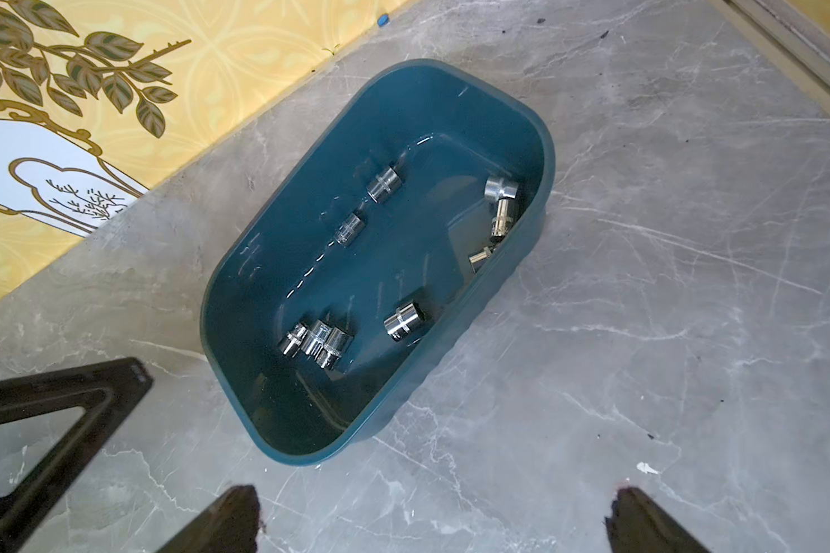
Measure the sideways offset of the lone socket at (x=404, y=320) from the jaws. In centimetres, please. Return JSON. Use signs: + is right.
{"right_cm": -1.5}
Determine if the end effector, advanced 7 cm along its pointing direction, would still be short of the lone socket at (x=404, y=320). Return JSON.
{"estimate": true}
